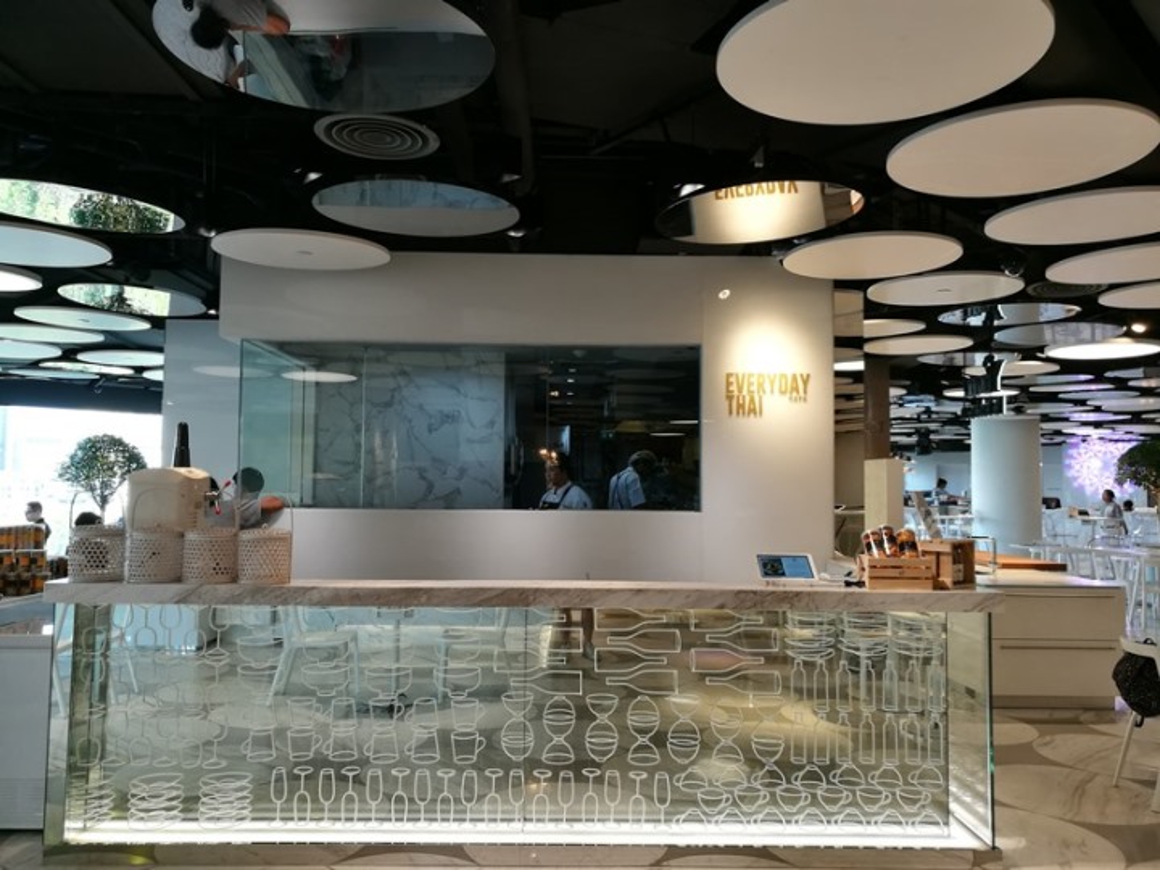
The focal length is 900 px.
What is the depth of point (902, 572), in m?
3.82
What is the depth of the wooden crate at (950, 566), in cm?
392.2
